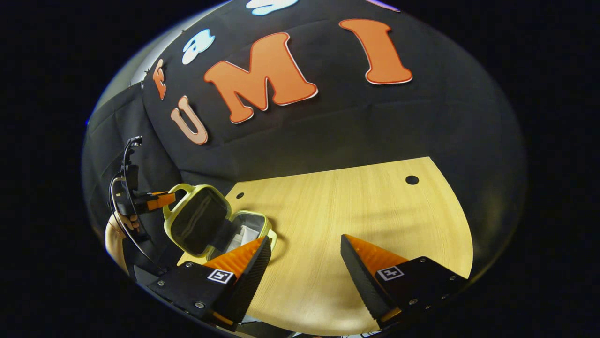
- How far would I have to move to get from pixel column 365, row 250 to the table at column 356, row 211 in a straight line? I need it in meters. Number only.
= 0.371
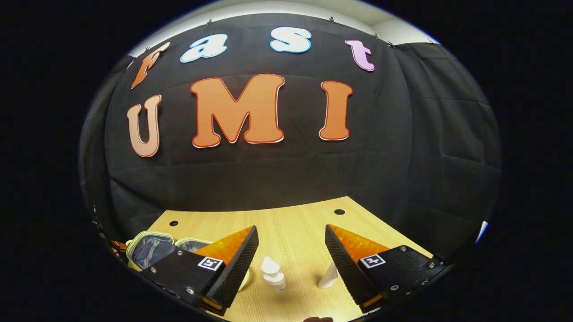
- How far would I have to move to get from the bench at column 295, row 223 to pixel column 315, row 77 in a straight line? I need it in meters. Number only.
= 0.695
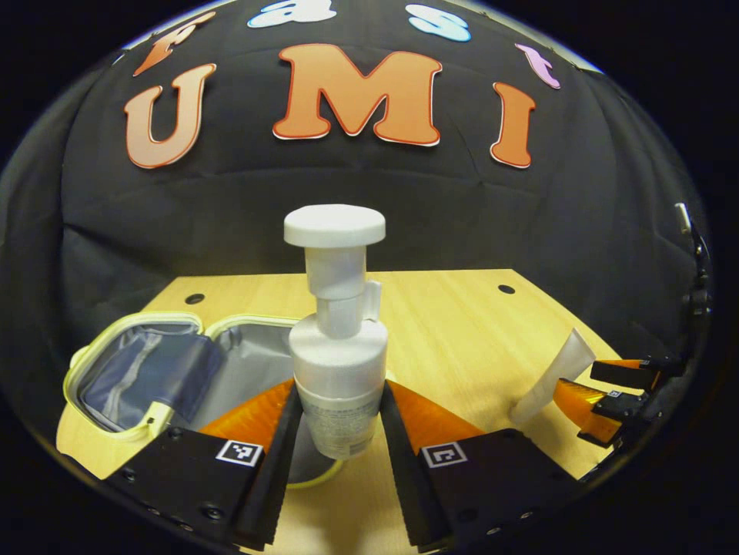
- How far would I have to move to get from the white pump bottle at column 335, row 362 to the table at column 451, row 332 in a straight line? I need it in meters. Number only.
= 0.459
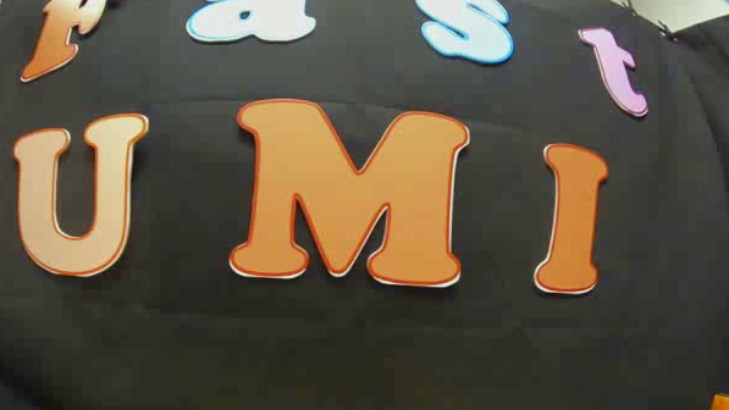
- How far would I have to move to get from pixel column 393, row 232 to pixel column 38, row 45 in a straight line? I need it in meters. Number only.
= 0.892
